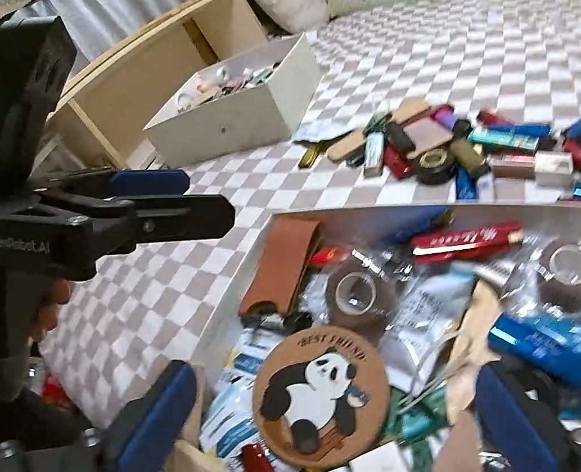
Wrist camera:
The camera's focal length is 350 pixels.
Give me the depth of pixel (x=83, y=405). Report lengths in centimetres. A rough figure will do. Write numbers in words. Thirty-seven centimetres
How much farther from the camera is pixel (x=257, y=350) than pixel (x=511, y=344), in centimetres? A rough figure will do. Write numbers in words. Twelve centimetres
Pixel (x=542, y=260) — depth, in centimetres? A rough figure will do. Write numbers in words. Eighteen centimetres
